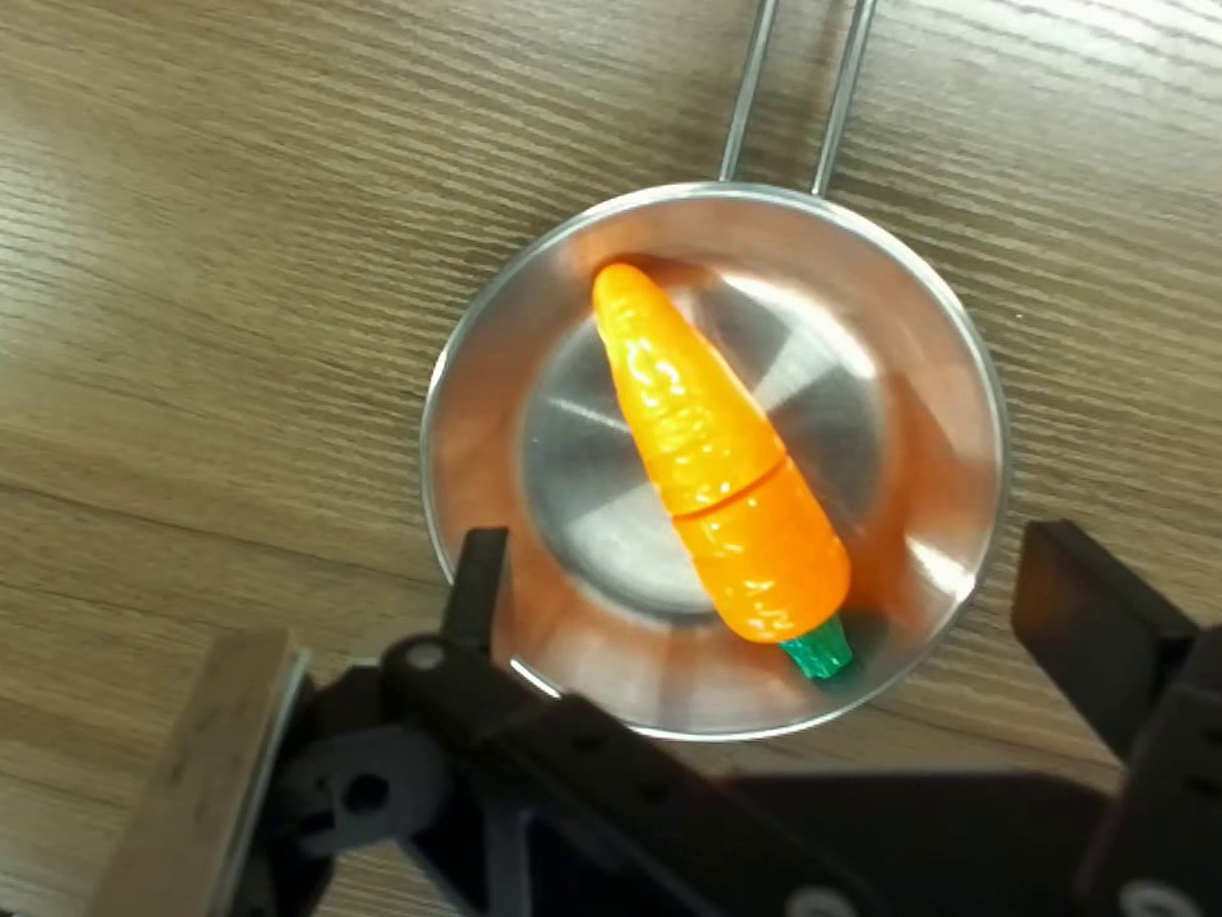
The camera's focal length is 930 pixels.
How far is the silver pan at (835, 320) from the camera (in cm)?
21.3
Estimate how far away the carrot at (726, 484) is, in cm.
23.1
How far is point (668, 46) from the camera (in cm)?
21.9
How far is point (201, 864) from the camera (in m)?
0.08
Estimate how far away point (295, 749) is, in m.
0.10
